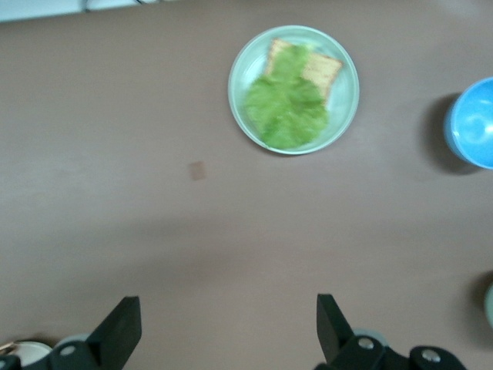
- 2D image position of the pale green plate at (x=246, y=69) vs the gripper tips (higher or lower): higher
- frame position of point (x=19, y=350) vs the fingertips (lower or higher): lower
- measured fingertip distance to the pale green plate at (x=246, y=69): 403 mm
